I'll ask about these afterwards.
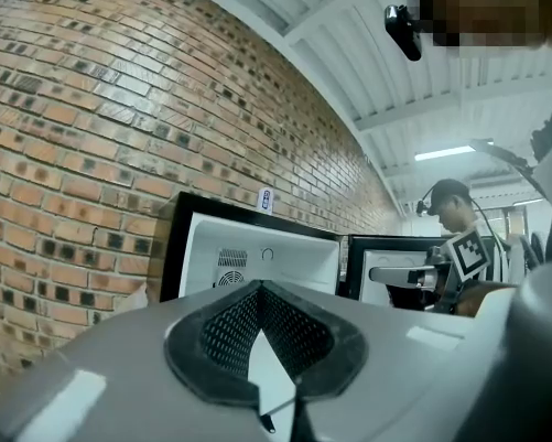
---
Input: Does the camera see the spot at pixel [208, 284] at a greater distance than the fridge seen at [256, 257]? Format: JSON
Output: {"estimate": false}
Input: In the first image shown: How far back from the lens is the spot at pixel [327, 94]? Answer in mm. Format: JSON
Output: {"estimate_mm": 1282}
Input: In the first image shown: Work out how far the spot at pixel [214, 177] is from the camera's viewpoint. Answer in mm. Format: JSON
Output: {"estimate_mm": 556}
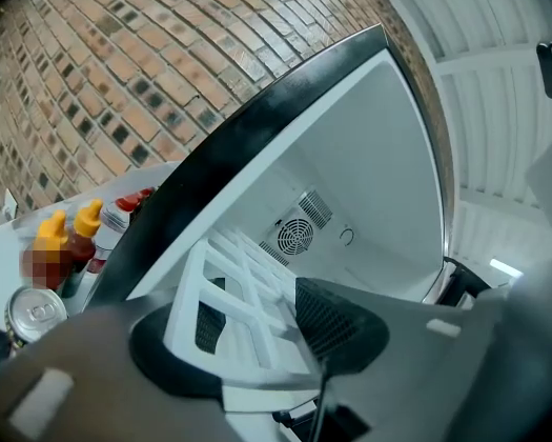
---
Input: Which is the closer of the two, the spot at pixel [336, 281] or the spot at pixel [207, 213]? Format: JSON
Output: {"estimate": "spot at pixel [207, 213]"}
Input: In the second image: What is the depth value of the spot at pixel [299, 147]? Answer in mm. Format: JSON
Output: {"estimate_mm": 284}
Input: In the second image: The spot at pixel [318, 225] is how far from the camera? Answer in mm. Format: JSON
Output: {"estimate_mm": 351}
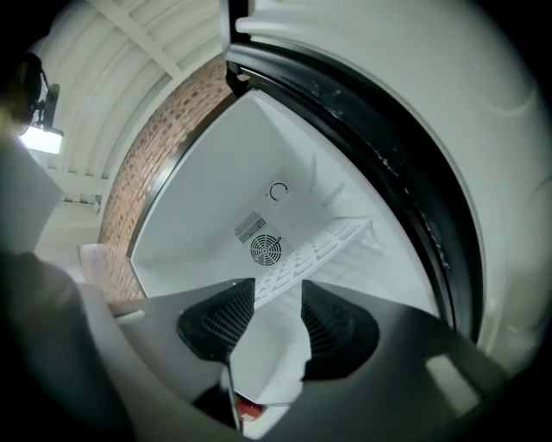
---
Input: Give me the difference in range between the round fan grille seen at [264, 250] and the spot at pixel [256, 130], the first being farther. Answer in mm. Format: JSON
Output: {"estimate_mm": 155}
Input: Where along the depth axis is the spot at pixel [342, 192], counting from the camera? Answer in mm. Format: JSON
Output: {"estimate_mm": 139}
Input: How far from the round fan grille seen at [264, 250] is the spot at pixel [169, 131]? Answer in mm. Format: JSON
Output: {"estimate_mm": 936}
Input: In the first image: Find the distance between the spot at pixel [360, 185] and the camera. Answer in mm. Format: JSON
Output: {"estimate_mm": 1752}
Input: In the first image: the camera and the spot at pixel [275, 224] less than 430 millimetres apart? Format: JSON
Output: {"estimate": true}
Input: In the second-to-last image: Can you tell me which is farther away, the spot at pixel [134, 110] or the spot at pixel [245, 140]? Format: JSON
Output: {"estimate": "spot at pixel [134, 110]"}
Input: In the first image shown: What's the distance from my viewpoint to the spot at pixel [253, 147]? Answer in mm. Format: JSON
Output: {"estimate_mm": 681}
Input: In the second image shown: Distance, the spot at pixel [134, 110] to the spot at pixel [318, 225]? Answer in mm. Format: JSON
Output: {"estimate_mm": 526}
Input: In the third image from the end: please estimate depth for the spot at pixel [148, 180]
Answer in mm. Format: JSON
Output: {"estimate_mm": 397}
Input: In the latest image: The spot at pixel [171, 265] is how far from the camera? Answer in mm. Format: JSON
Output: {"estimate_mm": 256}
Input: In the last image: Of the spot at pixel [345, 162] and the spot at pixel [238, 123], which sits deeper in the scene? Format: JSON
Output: {"estimate": "spot at pixel [238, 123]"}
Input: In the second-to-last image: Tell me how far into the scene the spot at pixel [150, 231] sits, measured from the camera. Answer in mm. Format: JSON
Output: {"estimate_mm": 63}
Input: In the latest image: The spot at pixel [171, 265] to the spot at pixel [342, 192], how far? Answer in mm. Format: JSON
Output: {"estimate_mm": 379}
